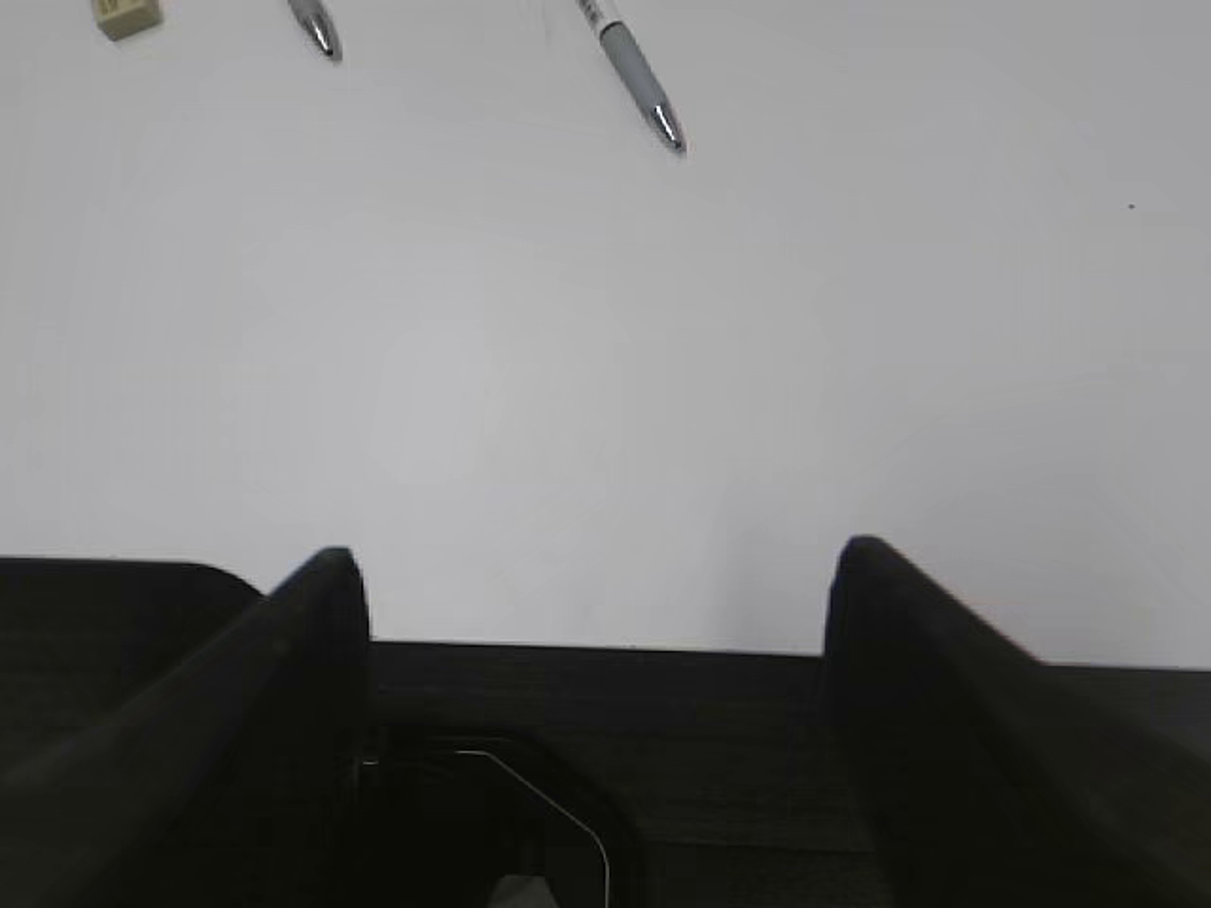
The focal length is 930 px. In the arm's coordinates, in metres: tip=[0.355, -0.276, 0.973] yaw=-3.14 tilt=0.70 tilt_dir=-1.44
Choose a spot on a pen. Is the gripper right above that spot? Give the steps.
Pen: at (615, 38)
Spot straight below the gripper: (652, 650)
Offset right in the picture ≈ -0.009 m
Offset up in the picture ≈ 0.223 m
Picture right, in the arm's axes = (cos(yaw), sin(yaw)) = (cos(-3.14), sin(-3.14)) = (-1.000, -0.002)
Picture up, in the arm's axes = (-sin(yaw), cos(yaw)) = (0.002, -1.000)
Move = offset right × picture right + offset up × picture up = -0.009 × (-1.000, -0.002) + 0.223 × (0.002, -1.000) = (0.009, -0.223) m
Goal = tip + move = (0.355, -0.276) + (0.009, -0.223) = (0.364, -0.499) m
Length of the move = √(0.009² + (-0.223)²) = 0.223 m
Lined up (within 0.02 m)? 0.223 ≥ 0.02, so no
